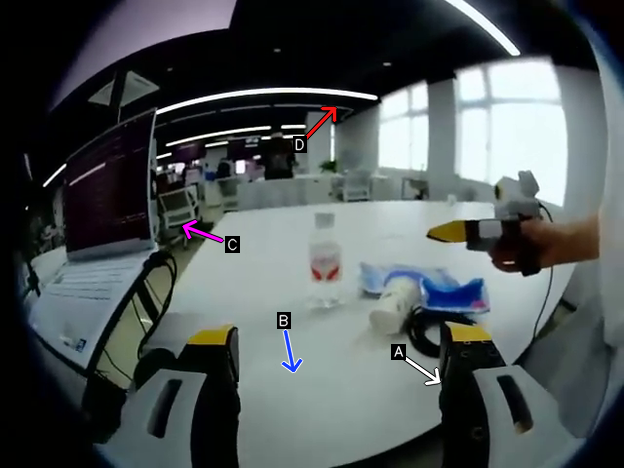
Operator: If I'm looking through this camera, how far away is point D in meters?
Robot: 5.16
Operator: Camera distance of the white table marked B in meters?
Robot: 0.24
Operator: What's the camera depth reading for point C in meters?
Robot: 2.61
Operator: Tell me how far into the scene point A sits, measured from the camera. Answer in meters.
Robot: 0.21
